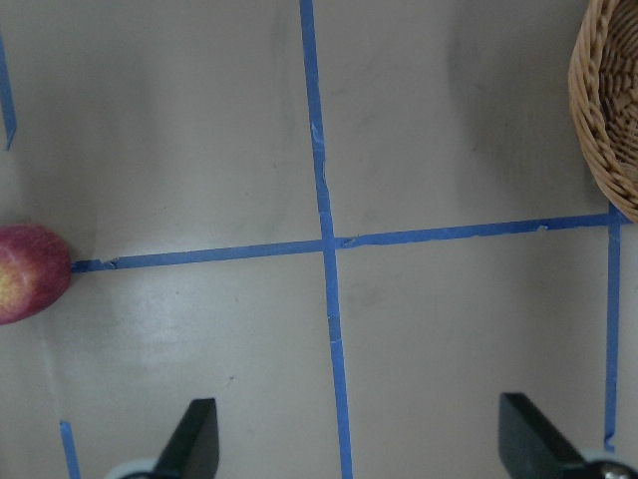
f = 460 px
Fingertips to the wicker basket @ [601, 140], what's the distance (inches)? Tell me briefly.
About 10 inches.
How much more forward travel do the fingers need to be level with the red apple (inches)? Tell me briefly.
7 inches in the pointing direction.
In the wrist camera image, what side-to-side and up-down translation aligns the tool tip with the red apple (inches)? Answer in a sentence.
You'd go 9 inches left and 1 inch up.
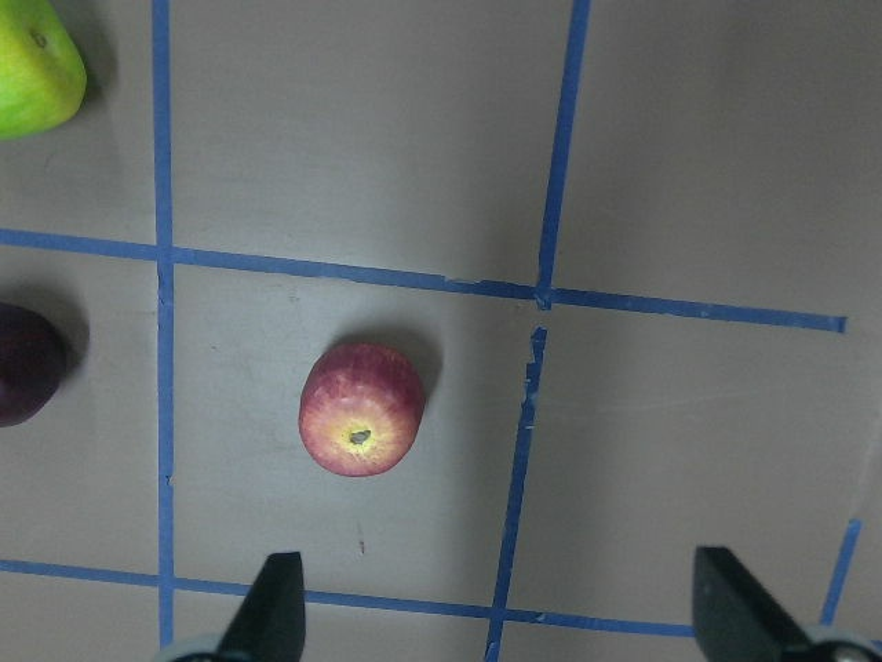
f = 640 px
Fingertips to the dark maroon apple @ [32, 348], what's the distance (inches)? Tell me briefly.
About 13 inches.
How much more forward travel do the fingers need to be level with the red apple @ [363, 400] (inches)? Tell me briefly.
8 inches in the pointing direction.
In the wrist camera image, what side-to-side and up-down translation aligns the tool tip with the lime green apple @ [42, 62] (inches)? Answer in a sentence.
You'd go 9 inches left and 7 inches up.
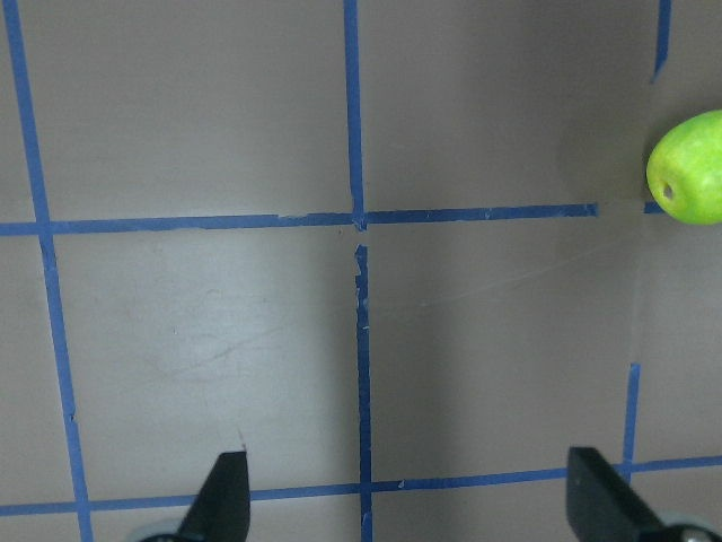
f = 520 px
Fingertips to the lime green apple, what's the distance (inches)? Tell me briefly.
About 13 inches.
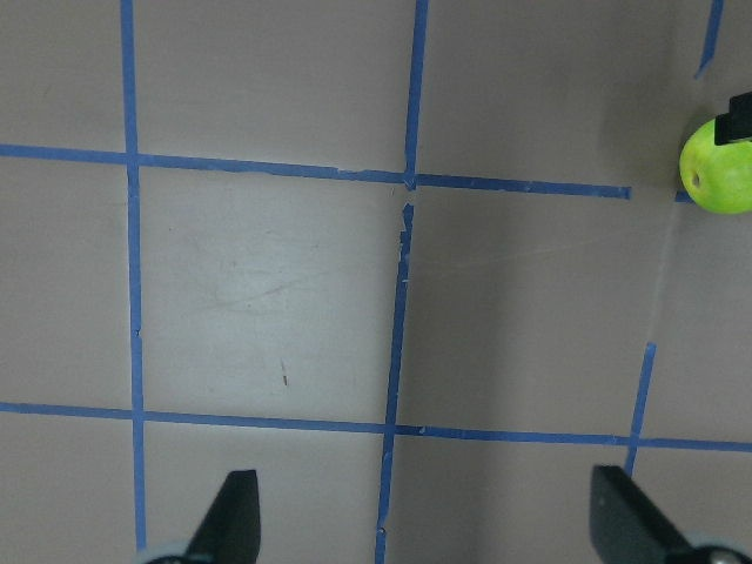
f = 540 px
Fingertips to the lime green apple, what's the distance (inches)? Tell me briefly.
About 15 inches.
